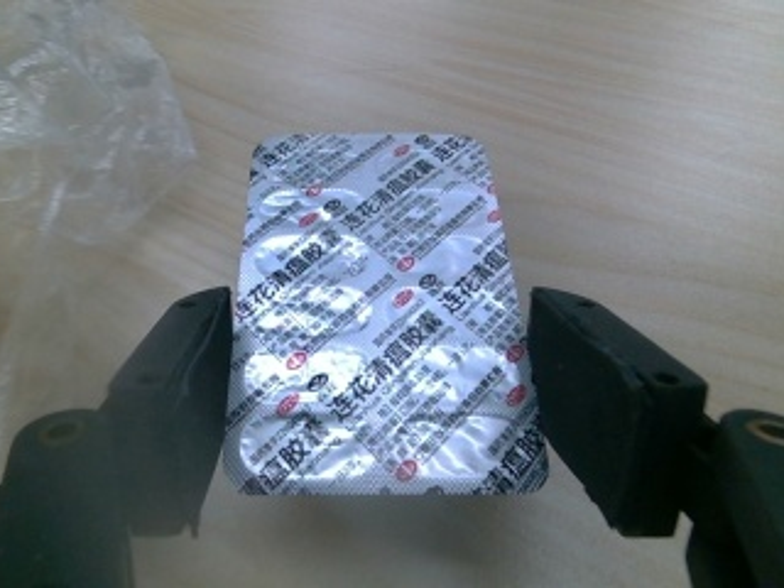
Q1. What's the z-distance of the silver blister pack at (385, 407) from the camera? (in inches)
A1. 3.3 inches

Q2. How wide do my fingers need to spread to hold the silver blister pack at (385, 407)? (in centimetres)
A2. 5.0 centimetres

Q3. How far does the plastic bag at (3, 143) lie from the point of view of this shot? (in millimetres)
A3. 133 millimetres

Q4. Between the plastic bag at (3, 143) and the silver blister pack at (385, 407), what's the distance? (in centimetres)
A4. 11.7 centimetres

